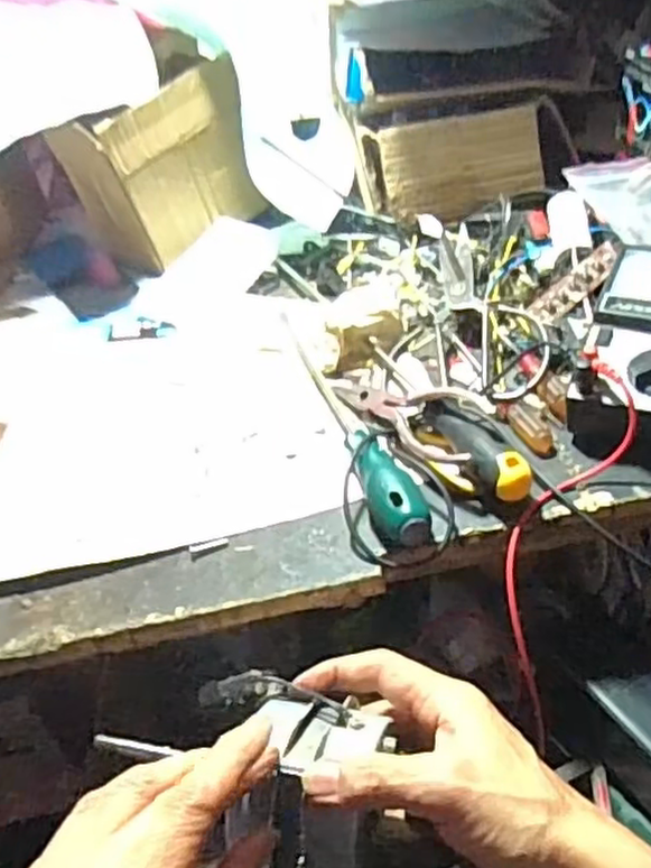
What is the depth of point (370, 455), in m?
0.517
